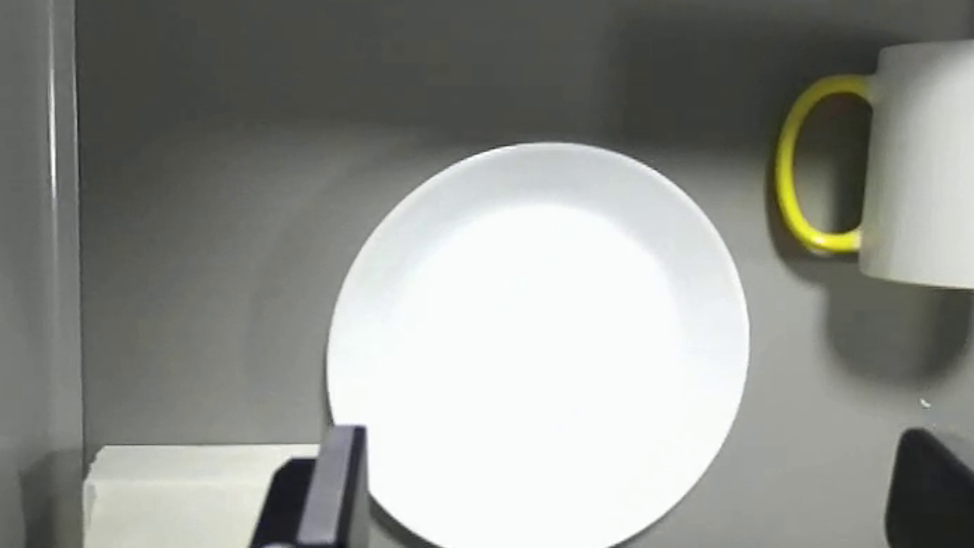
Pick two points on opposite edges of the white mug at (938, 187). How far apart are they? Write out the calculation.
Real size ≈ 9.7 cm
Endpoints: (938, 42), (938, 287)
Size in pixels = 287 − 42 = 245 px
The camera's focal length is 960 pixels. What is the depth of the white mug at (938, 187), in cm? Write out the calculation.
Distance = focal length × real size / size in pixels = 960 × 9.7 / 245 = 38.0 cm
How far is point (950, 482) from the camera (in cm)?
14.3
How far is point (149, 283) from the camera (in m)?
0.403
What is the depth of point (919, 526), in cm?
15.3
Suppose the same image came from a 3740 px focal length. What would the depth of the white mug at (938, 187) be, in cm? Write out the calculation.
Distance = focal length × real size / size in pixels = 3740 × 9.7 / 245 = 148.1 cm
